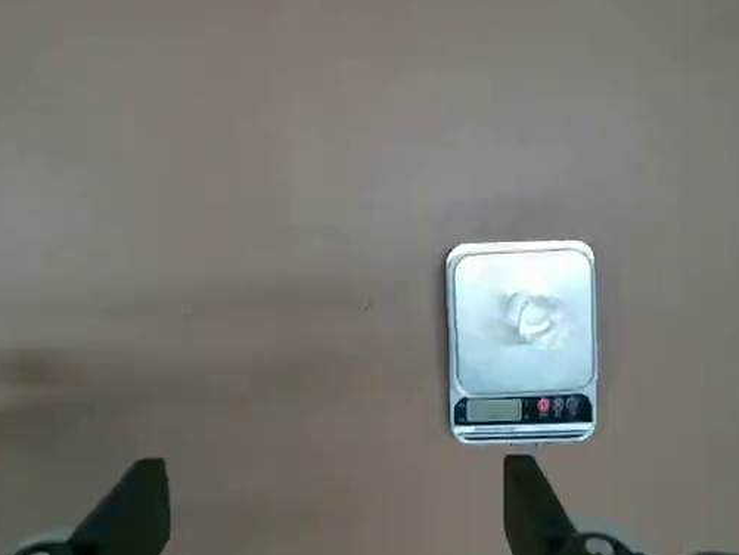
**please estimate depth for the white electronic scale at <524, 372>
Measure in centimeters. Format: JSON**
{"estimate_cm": 56.5}

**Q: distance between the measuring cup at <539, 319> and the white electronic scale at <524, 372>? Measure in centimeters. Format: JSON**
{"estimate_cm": 5.5}

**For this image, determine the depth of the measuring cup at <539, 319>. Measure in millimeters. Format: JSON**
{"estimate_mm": 556}

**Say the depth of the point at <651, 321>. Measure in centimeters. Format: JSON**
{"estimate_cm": 58.7}

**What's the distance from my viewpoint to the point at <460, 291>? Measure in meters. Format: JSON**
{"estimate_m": 0.559}

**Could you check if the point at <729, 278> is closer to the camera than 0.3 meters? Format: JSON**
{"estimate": false}

